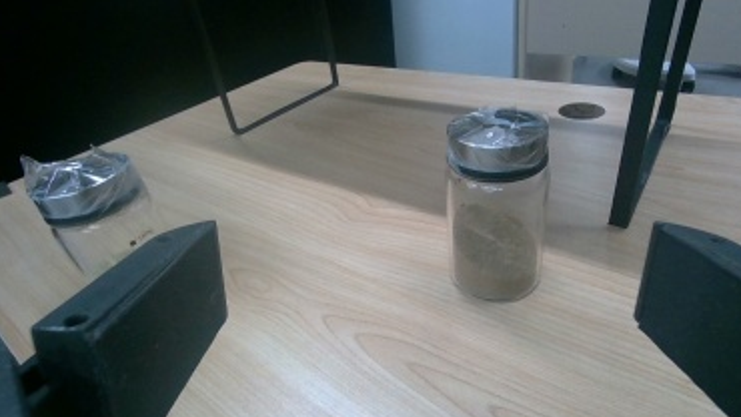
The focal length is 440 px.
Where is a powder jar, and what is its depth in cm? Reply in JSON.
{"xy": [497, 207], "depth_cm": 26.3}
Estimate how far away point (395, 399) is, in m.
0.253
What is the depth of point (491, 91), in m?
0.679
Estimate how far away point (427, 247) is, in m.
0.371
